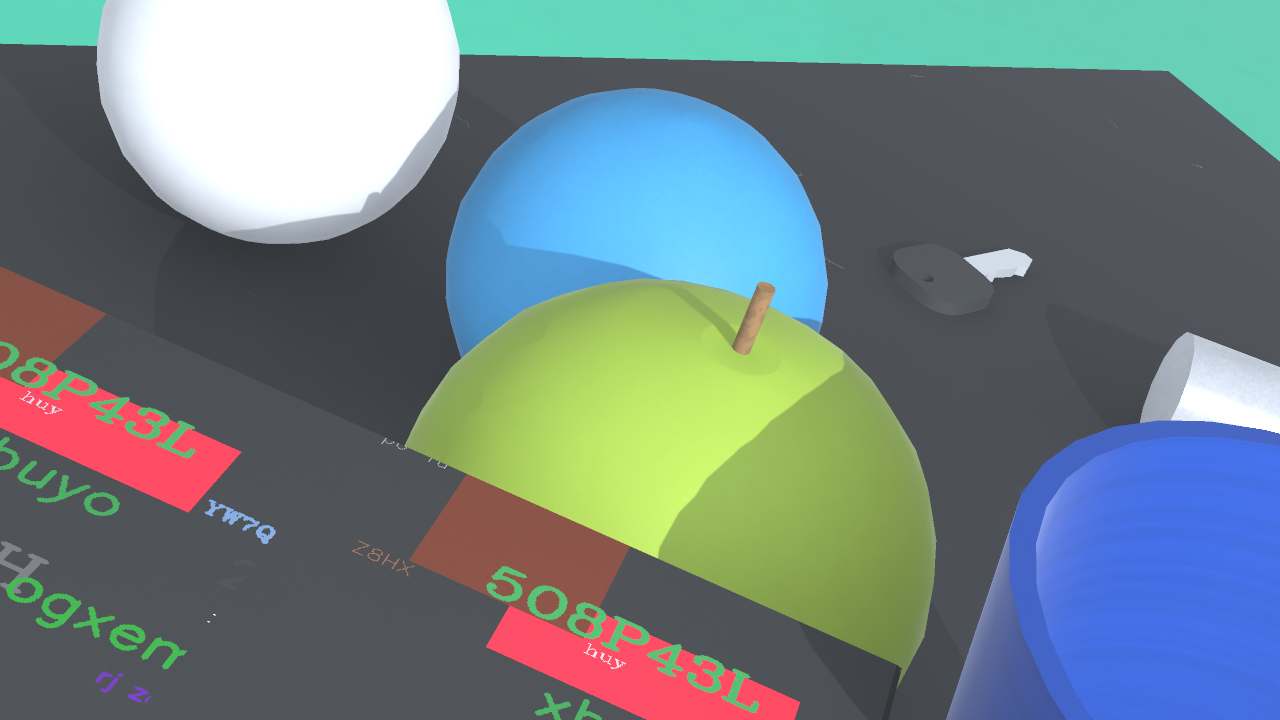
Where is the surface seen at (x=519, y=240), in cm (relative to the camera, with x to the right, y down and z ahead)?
(-1.9, -1.9, 30.6)

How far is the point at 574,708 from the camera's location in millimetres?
189

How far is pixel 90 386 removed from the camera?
0.206 metres

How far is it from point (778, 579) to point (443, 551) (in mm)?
51

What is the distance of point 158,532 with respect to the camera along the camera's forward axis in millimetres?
191

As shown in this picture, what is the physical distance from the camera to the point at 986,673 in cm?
19.7

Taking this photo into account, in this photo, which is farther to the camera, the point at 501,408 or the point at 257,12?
the point at 257,12

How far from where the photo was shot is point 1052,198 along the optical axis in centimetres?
49.2

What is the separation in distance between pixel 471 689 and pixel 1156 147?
0.401 metres

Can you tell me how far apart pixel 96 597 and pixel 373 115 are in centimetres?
16.5

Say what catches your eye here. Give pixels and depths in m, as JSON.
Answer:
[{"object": "key", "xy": [953, 276], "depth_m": 0.434}]

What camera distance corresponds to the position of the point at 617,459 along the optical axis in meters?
0.236

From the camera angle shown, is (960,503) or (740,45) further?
(740,45)

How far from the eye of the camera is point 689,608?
206 mm

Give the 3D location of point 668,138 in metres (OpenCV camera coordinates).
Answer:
(0.005, -0.036, 0.308)

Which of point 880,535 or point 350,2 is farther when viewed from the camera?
point 350,2

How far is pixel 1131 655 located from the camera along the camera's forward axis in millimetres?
244

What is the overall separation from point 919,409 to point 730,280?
3.95 inches
